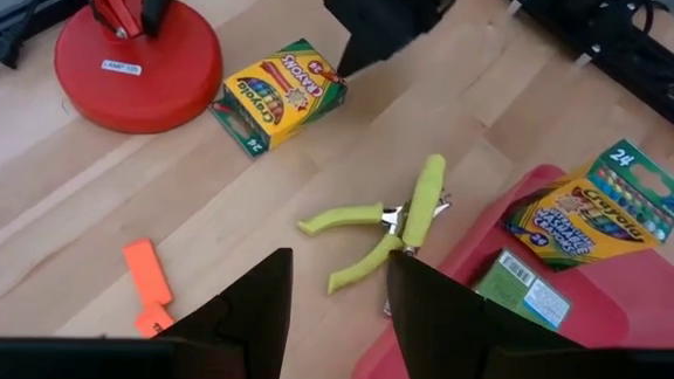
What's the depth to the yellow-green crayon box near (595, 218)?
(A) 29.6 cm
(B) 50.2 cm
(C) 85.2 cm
A
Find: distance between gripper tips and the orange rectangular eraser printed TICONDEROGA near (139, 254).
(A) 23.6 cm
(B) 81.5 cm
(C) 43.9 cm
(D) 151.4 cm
A
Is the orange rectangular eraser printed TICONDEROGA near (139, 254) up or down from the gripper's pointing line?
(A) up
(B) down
B
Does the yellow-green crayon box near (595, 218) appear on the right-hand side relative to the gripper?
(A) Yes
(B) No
A
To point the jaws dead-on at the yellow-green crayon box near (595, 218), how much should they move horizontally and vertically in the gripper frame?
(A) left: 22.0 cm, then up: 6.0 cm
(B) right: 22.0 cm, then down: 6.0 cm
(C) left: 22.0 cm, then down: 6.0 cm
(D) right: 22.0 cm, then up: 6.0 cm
B
